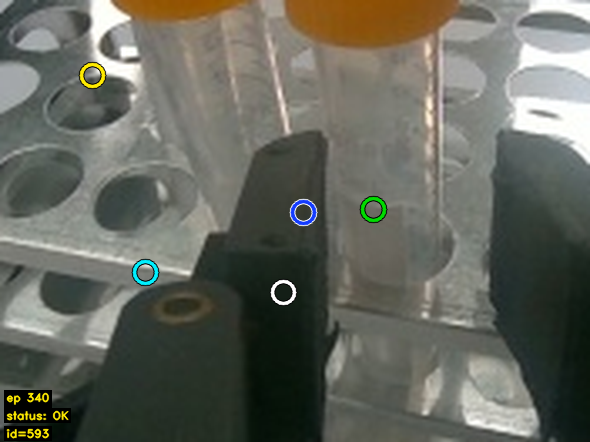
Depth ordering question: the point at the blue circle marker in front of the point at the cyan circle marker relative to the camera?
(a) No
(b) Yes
(b)
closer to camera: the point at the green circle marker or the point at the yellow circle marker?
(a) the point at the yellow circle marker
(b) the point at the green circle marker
(b)
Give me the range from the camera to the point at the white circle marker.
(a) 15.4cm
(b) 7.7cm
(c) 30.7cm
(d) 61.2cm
(b)
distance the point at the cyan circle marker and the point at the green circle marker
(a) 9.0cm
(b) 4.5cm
(b)
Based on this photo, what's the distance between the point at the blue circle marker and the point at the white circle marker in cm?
1.0cm
